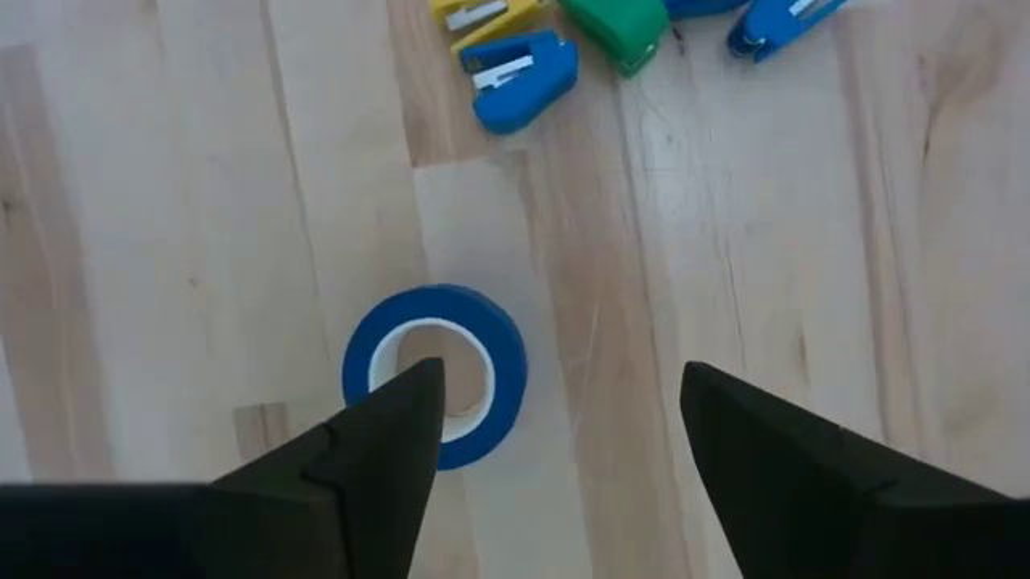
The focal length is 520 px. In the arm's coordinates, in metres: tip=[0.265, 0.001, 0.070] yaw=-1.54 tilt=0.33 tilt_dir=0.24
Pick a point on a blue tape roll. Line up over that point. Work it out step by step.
Blue tape roll: pixel (506, 364)
Where the gripper would land: (560, 333)
Gap right in the picture ~ -0.018 m
Gap up in the picture ~ -0.007 m
Picture right, in the arm's axes = (cos(yaw), sin(yaw)) = (cos(-1.54), sin(-1.54)) = (0.031, -1.000)
Picture up, in the arm's axes = (-sin(yaw), cos(yaw)) = (1.000, 0.031)
Move = gap right * picture right + gap up * picture up = -0.018 * (0.031, -1.000) + (-0.007) * (1.000, 0.031) = (-0.008, 0.018) m
Goal = tip + move = (0.265, 0.001) + (-0.008, 0.018) = (0.257, 0.019) m
Length of the move = sqrt((-0.008)**2 + 0.018**2) = 0.01970 m
Lined up to begin with (within 0.02 m)? 0.01970 < 0.02, so yes
